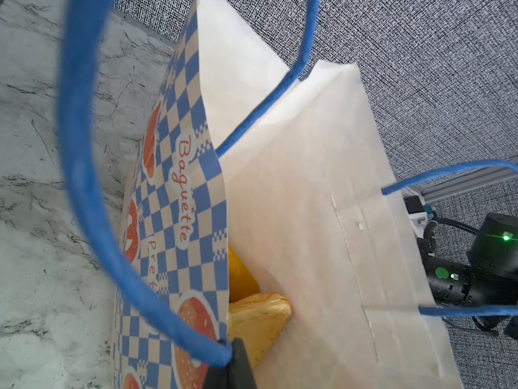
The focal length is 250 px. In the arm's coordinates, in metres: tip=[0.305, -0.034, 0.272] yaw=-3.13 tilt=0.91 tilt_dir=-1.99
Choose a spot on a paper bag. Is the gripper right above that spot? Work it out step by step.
Paper bag: pixel (358, 366)
Spot straight below the gripper: (220, 354)
Offset right in the image ~ 0.136 m
Offset up in the image ~ -0.024 m
Image right, in the arm's axes = (cos(yaw), sin(yaw)) = (cos(-3.13), sin(-3.13)) = (-1.000, -0.012)
Image up, in the arm's axes = (-sin(yaw), cos(yaw)) = (0.012, -1.000)
Move = offset right * image right + offset up * image up = 0.136 * (-1.000, -0.012) + (-0.024) * (0.012, -1.000) = (-0.136, 0.022) m
Target = tip + move = (0.305, -0.034) + (-0.136, 0.022) = (0.169, -0.012) m
Distance to move = sqrt((-0.136)**2 + 0.022**2) = 0.138 m
Lined up (within 0.02 m)? 0.138 >= 0.02, so no
